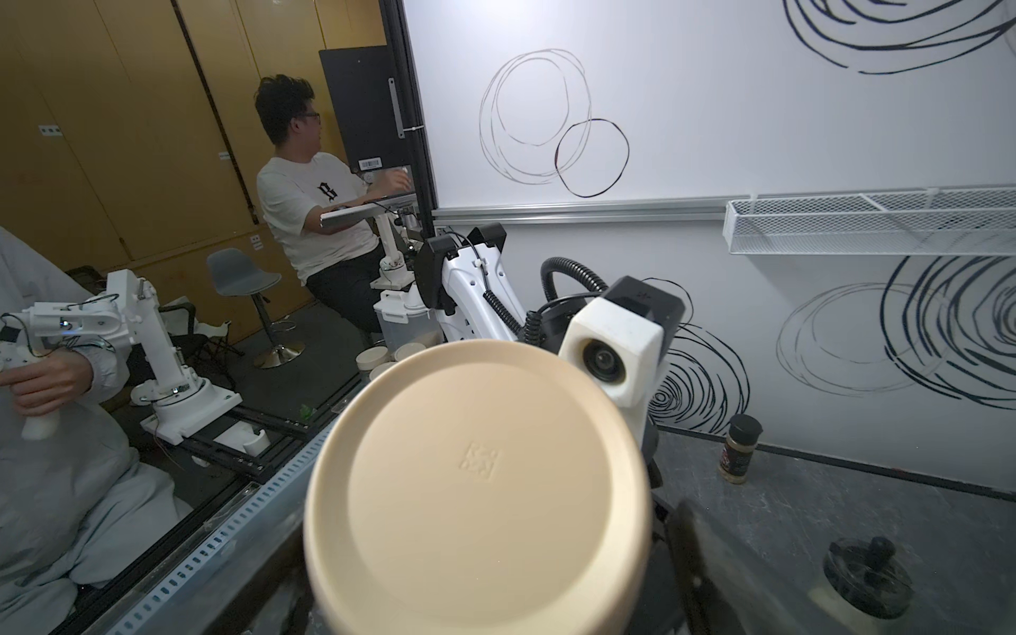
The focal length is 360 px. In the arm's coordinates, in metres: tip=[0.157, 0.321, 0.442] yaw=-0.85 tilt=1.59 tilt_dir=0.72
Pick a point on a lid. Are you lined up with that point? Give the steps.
Lid: pixel (478, 517)
Where the gripper would land, going straight down: (500, 518)
Offset right in the picture ≈ -0.003 m
Offset up in the picture ≈ -0.016 m
Picture right, in the arm's axes = (cos(yaw), sin(yaw)) = (cos(-0.85), sin(-0.85)) = (0.660, -0.751)
Picture up, in the arm's axes = (-sin(yaw), cos(yaw)) = (0.751, 0.660)
Move = offset right · picture right + offset up · picture up = -0.003 · (0.660, -0.751) + (-0.016) · (0.751, 0.660) = (-0.014, -0.008) m
Goal = tip + move = (0.157, 0.321) + (-0.014, -0.008) = (0.143, 0.313) m
Distance to move = √((-0.014)² + (-0.008)²) = 0.016 m
Lined up (within 0.02 m)? 0.016 < 0.02, so yes
